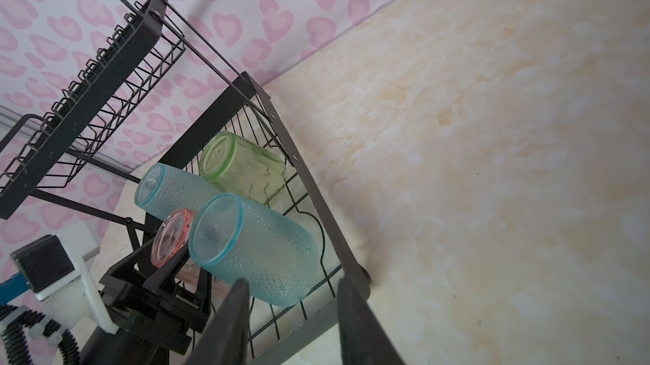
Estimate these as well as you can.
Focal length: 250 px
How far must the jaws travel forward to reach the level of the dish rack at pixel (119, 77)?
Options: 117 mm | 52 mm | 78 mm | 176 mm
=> 176 mm
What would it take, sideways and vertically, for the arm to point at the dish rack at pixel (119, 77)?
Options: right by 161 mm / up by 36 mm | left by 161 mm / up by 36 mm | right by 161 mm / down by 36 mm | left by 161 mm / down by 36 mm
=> left by 161 mm / up by 36 mm
